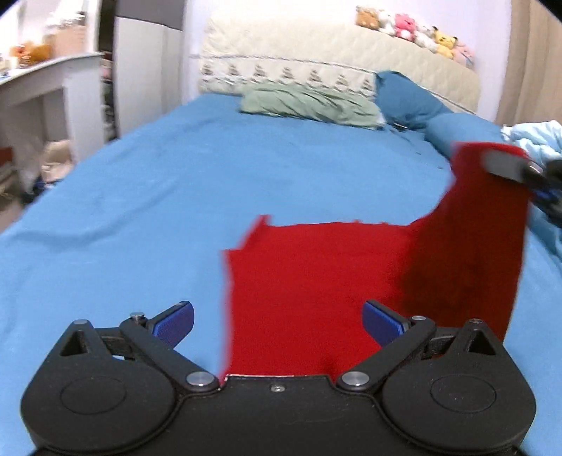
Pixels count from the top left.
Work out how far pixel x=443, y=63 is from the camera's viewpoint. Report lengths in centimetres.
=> Roughly 118.9 centimetres from the viewpoint.
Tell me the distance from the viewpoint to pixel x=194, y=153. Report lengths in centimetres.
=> 57.1 centimetres from the camera.
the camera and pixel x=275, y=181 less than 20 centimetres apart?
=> no
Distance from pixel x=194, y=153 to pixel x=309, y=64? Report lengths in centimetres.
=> 110.2 centimetres
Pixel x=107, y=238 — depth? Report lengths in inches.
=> It's 11.7 inches away.
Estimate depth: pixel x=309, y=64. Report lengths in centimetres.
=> It's about 128.3 centimetres away.
